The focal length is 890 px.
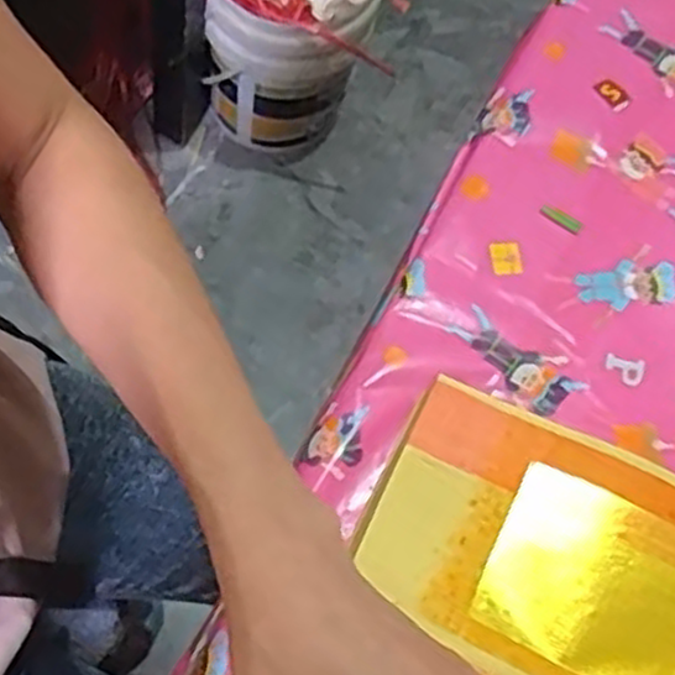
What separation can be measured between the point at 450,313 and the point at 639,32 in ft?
0.80

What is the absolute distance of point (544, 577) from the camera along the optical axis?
17.48 inches

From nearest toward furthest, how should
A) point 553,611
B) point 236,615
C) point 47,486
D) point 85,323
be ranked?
1. point 236,615
2. point 85,323
3. point 553,611
4. point 47,486

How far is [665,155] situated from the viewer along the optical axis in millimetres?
607

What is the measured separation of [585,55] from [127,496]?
1.384 ft

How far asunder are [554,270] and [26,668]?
422 millimetres

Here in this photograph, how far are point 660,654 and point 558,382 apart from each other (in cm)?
15.9

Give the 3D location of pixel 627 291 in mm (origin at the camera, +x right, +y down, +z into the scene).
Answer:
(166, -23, 564)

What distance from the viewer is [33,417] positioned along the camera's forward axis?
0.53 meters

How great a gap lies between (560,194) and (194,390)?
0.33 metres

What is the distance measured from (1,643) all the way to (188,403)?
264 mm

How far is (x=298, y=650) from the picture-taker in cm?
27.0

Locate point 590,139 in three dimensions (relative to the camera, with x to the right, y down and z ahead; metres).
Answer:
(0.151, -0.117, 0.605)

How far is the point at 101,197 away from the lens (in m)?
0.36

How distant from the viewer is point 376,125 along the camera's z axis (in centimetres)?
152.6

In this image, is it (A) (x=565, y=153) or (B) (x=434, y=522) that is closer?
(B) (x=434, y=522)

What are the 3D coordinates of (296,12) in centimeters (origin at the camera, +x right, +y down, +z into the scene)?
(-6.9, -45.2, 135.5)

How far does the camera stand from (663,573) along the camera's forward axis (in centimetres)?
45.4

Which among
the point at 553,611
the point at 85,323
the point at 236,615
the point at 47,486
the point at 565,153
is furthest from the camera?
the point at 565,153

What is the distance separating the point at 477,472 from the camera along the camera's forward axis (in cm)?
46.2

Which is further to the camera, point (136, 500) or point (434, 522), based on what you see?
point (136, 500)

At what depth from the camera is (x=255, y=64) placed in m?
1.29

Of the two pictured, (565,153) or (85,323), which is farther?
(565,153)
